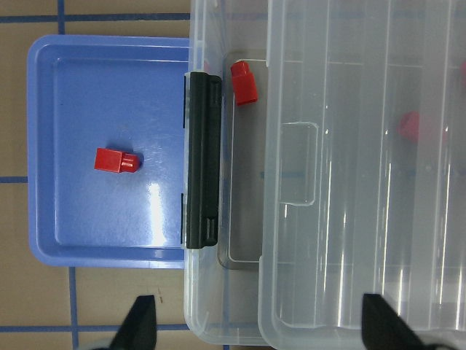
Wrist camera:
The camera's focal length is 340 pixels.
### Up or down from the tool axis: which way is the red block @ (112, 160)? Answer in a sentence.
In the tool frame, pointing straight at the red block @ (112, 160) requires the gripper to move up.

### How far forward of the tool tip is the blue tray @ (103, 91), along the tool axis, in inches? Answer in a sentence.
Only counting the approach direction, the blue tray @ (103, 91) is forward of the fingertip plane by 14.3 in.

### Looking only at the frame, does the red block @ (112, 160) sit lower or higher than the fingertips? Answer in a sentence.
In the frame, the red block @ (112, 160) appears higher than the fingertips.

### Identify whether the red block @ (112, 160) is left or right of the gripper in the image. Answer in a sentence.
Horizontally, the red block @ (112, 160) is offset from the gripper to the left.

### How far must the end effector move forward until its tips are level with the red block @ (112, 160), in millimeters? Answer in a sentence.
Only counting the approach direction, the red block @ (112, 160) is forward of the fingertip plane by 327 mm.

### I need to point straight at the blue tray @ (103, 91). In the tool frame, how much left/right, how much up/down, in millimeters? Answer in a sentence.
To line the gripper up with the blue tray @ (103, 91) in its own frame, it should move 210 mm left and 148 mm up.

